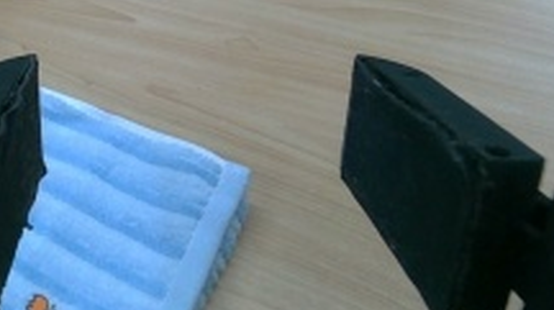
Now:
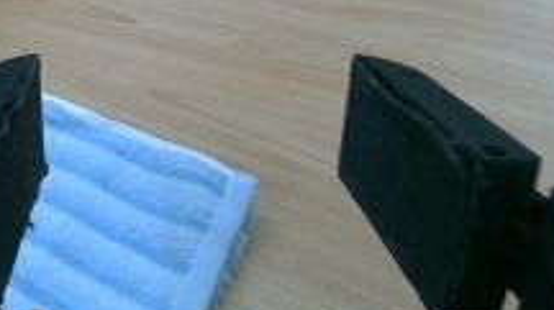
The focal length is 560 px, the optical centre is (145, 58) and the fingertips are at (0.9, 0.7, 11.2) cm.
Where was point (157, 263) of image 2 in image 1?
[153, 249]
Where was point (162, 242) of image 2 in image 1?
[159, 229]
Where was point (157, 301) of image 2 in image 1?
[153, 284]
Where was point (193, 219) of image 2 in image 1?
[188, 207]
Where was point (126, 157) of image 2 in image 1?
[124, 149]
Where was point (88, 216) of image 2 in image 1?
[87, 205]
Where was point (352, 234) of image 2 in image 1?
[341, 223]
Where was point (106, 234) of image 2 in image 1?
[104, 222]
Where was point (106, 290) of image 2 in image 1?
[105, 275]
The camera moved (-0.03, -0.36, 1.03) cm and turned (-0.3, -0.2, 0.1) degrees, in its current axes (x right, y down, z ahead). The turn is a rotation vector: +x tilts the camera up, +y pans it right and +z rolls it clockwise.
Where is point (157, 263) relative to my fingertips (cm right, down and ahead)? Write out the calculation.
In image 1: (153, 249)
Lens distortion: small, but there's too little parallax to triangulate reliably
Depth: about 22.6 cm
Right of the camera = (x - centre x) * depth / focal length = (157 - 145) * 22.6 / 560 = 0.5 cm
Down from the camera = (y - centre y) * depth / focal length = (263 - 58) * 22.6 / 560 = 8.3 cm
Offset = (right, down, depth) - fingertips = (0.5, 8.3, 22.6) - (0.9, 0.7, 11.2) = (-0.4, 7.6, 11.4) cm
Would the fingertips close on that exact spot? no
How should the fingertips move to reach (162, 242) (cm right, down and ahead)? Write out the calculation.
In image 1: (159, 229)
Lens distortion: small
Without the rotation = (159, 229) rotated by (0.3, 0.2, -0.1) degrees = (161, 226)
Parallax in y = 226 - 242 = -16 px
Pixels from centre = 226 - 58 = 168 px
Depth = (focal length * move down - pixels from centre * move ahead) / parallax = (560 * (-0.36) - 168 * 1.03) / (-16) = (-201.6 - 173.04) / (-16) = -374.64 / (-16) = 23.4 cm
Right of the camera = (x - centre x) * depth / focal length = (162 - 145) * 23.4 / 560 = 0.7 cm
Down from the camera = (y - centre y) * depth / focal length = (242 - 58) * 23.4 / 560 = 7.7 cm
Offset = (right, down, depth) - fingertips = (0.7, 7.7, 23.4) - (0.9, 0.7, 11.2) = (-0.2, 7.0, 12.2) cm
Would the fingertips close on that exact spot? no
